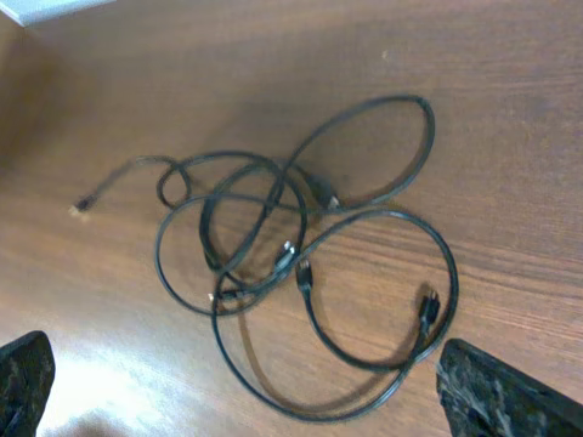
> Left or right of the claw is the small plug located at 305,283?
Right.
> how far in front of the tool tip is the small plug located at 305,283, along the approach
I need it in mm.
243 mm.
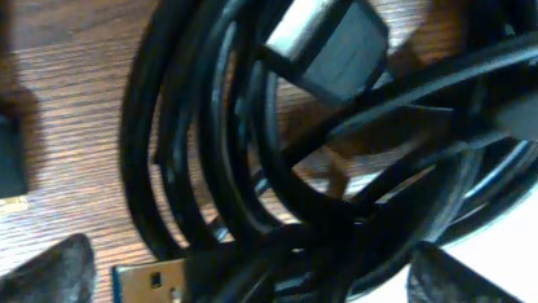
> Left or right of the claw is the plug located at 326,45?
Right.
